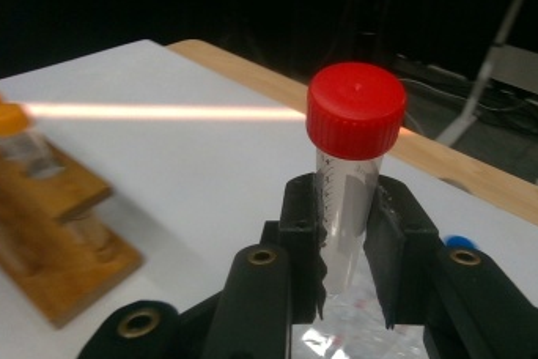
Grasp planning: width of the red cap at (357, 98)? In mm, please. Roughly 16 millimeters
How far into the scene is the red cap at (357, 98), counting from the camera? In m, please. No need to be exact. Roughly 0.06 meters
